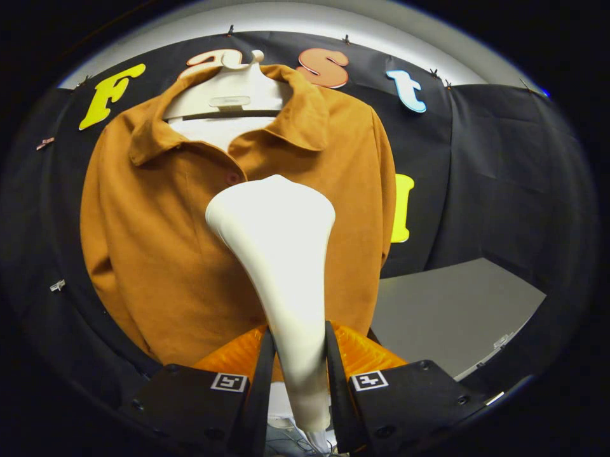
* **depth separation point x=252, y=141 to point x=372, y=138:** 3.8 cm.
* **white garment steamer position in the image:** x=279, y=254
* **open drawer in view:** No.
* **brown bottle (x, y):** Can't see any brown bottle.
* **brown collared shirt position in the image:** x=168, y=241
